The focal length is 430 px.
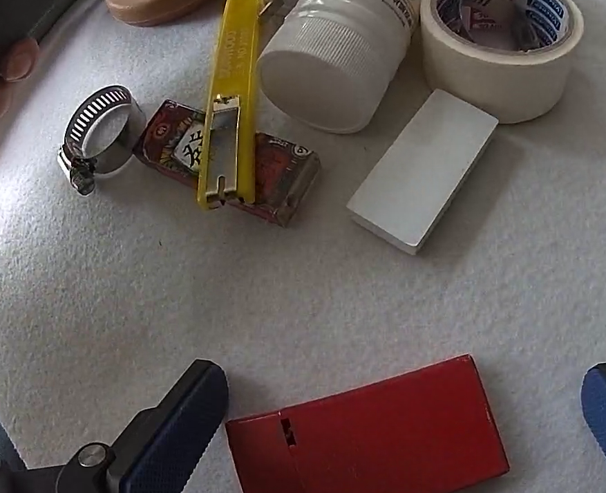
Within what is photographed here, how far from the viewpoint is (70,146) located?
150 millimetres

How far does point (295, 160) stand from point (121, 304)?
76mm

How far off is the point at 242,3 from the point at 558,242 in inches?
5.77

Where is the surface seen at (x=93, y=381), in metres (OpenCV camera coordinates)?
(-0.075, 0.045, 0.130)

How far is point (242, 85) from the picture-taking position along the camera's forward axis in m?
0.133

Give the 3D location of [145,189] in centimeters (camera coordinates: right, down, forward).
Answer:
(-5.9, -2.0, 14.9)

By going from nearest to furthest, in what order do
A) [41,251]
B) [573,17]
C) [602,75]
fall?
[573,17], [602,75], [41,251]

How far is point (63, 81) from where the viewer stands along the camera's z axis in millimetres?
186

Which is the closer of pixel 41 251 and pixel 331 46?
pixel 331 46

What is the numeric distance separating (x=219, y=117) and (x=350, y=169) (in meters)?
0.045

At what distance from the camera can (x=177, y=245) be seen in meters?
0.138

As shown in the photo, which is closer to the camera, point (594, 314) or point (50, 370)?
point (594, 314)

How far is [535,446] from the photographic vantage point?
0.095 meters

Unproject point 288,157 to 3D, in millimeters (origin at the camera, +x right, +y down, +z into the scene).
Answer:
(-5, -27, 127)

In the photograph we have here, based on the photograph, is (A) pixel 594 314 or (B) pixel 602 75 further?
(B) pixel 602 75

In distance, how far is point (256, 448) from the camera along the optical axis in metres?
0.102

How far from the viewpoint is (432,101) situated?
4.80 inches

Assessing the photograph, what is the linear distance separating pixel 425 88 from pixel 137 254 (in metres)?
0.114

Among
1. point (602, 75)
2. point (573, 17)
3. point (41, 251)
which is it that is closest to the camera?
point (573, 17)

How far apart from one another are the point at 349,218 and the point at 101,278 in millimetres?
91

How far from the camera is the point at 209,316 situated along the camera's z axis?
128 mm

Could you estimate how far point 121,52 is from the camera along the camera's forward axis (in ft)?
0.593

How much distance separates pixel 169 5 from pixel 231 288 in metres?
0.134
